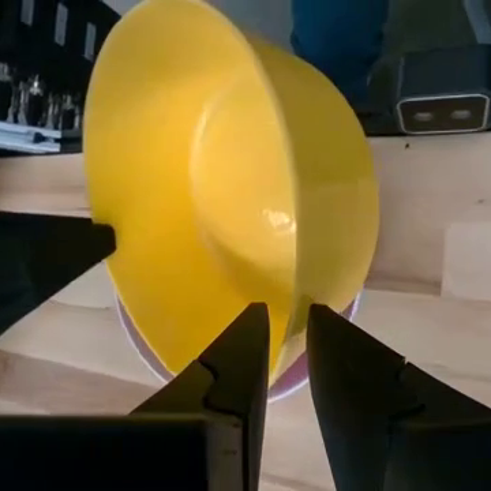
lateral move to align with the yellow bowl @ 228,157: left: 21 millimetres
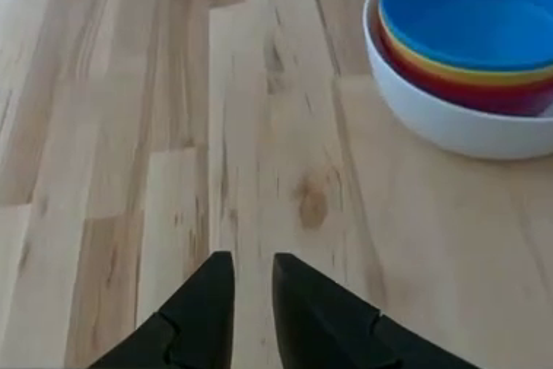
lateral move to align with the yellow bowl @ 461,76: right: 117 millimetres
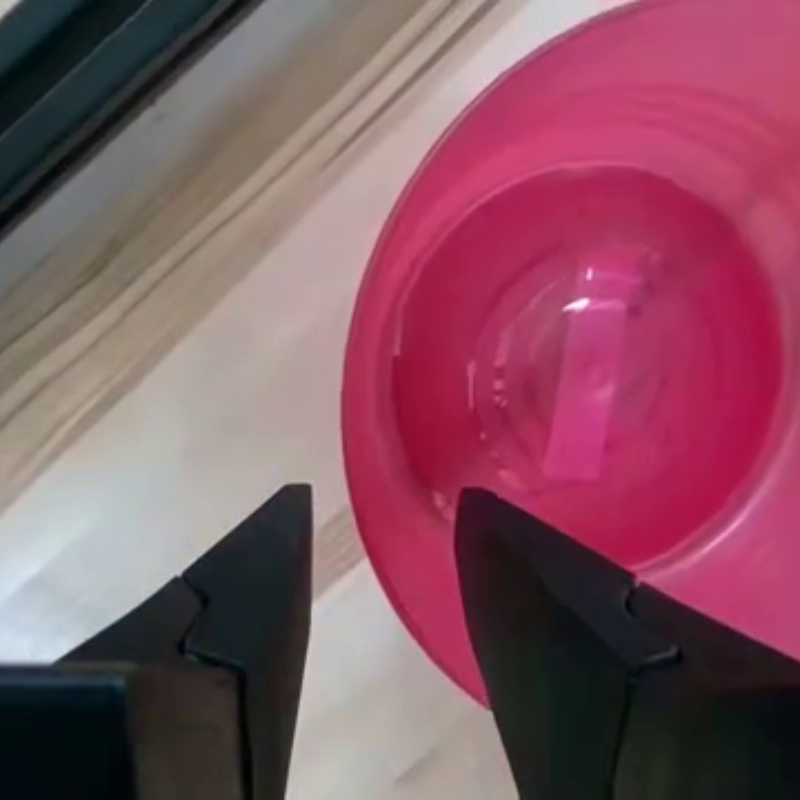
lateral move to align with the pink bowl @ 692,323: right: 67 millimetres
